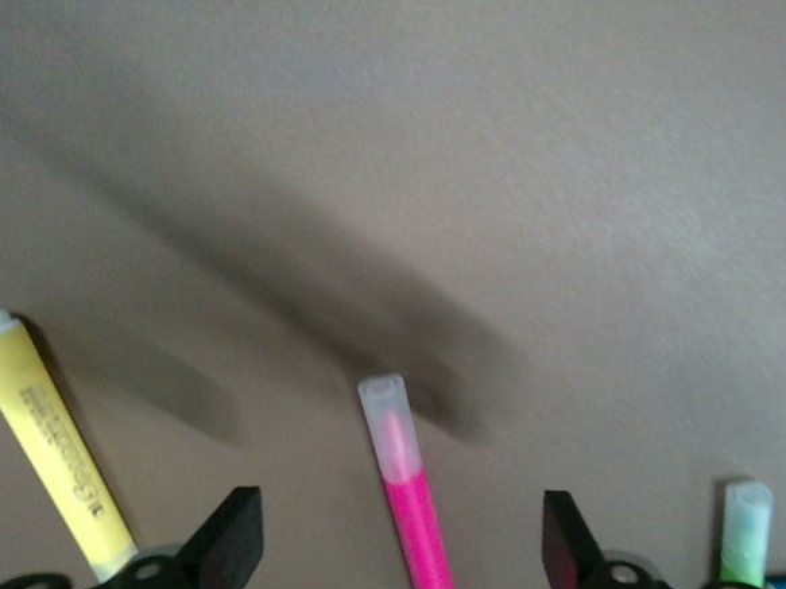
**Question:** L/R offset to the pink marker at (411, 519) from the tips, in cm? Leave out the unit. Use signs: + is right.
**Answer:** 0.2

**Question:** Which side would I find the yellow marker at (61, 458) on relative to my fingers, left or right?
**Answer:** left

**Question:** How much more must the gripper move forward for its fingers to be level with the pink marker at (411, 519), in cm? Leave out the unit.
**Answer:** 2.1

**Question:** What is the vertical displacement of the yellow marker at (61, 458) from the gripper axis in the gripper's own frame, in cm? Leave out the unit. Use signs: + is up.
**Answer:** 1.8

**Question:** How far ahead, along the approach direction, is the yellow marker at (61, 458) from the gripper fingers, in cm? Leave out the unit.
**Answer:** 1.1

